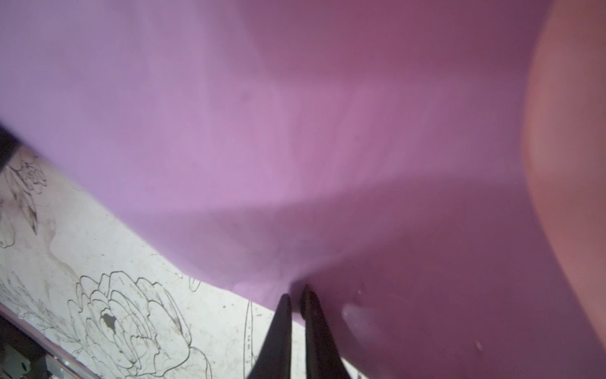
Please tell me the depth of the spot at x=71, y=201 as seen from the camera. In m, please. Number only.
0.132
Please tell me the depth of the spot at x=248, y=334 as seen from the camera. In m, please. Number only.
0.114
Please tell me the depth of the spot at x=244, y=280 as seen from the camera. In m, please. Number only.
0.105
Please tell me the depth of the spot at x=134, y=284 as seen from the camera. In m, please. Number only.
0.134
